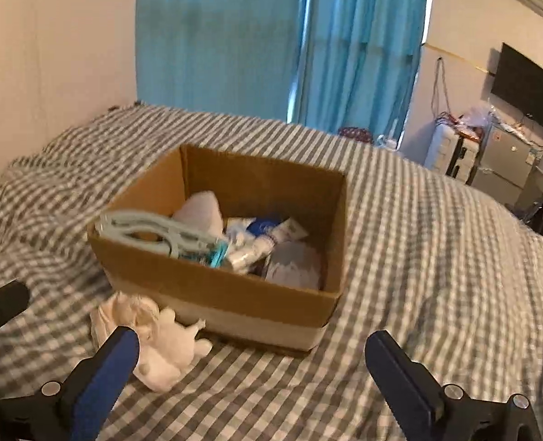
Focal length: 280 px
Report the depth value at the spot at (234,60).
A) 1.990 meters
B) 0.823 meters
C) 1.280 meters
C
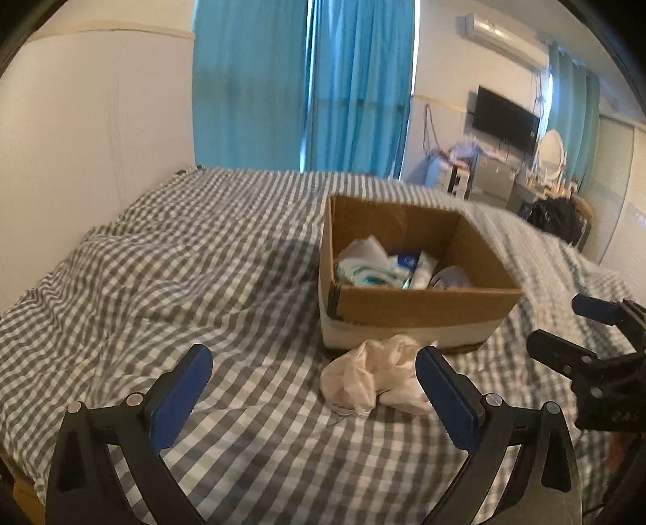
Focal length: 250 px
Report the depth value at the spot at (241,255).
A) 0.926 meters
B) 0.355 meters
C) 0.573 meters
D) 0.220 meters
B
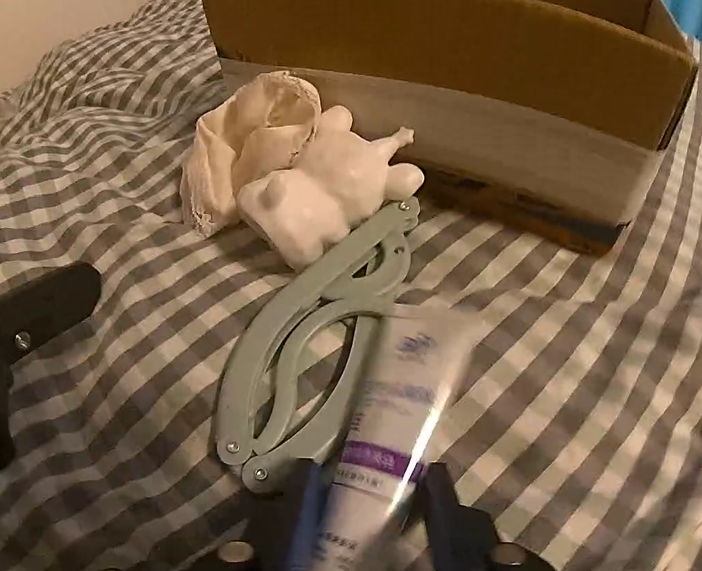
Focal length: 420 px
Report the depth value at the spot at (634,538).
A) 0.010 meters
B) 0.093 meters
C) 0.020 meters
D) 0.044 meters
B
